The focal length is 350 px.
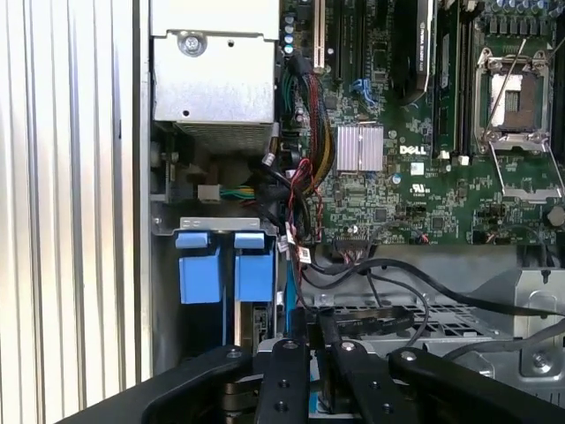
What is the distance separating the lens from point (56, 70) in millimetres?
327

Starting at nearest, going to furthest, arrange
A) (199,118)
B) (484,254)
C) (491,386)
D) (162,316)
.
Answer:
(491,386) < (199,118) < (162,316) < (484,254)

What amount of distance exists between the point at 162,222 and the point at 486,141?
0.314 m

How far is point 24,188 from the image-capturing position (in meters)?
0.328

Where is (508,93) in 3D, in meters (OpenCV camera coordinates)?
(0.225, -0.123, 0.343)

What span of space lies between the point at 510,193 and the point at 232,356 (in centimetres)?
31.6

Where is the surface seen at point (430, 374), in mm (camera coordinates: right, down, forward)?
(38, 40, 88)

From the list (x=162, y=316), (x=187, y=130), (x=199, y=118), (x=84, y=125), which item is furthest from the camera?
(x=84, y=125)

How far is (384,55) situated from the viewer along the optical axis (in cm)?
33.1

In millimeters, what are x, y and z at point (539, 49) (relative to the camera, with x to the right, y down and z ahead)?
(256, -166, 344)

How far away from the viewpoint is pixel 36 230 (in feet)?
1.083

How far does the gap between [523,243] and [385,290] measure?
14.9cm

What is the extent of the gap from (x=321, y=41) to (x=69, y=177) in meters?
0.270

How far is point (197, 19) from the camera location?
0.177 meters

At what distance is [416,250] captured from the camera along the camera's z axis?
1.174 ft

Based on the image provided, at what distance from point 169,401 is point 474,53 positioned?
38.6cm

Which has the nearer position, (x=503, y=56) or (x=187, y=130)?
(x=187, y=130)

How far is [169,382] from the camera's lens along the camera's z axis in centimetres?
8.7

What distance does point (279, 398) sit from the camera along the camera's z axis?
0.079 m

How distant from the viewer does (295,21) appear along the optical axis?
1.050 feet

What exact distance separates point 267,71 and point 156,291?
0.139 metres

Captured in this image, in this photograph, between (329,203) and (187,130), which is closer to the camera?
(187,130)

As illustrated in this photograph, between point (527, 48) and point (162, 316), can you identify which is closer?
point (162, 316)
